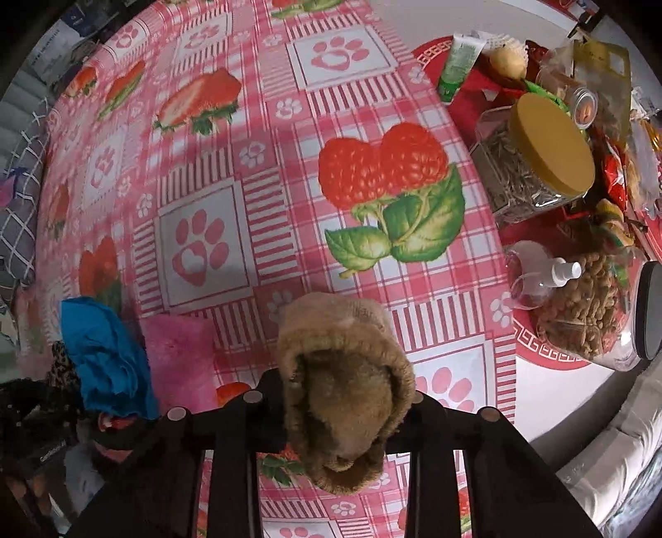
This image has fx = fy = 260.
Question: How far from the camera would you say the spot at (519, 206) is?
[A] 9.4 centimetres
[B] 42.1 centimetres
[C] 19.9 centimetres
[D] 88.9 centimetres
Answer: C

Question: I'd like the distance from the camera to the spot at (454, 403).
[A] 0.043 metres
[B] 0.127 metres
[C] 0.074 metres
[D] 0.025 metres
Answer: B

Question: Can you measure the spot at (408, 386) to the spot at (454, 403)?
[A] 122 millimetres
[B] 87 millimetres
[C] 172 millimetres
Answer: B

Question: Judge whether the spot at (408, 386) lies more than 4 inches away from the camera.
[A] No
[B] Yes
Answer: A

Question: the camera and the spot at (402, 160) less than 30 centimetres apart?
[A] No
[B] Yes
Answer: B

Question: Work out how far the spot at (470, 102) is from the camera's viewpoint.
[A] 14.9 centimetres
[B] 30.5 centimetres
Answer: B

